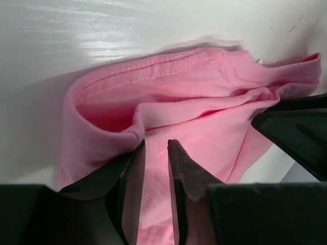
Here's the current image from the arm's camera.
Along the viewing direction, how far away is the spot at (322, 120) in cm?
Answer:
19.7 cm
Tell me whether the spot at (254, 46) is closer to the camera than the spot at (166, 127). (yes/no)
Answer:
no
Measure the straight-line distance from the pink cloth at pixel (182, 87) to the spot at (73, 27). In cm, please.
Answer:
7.6 cm
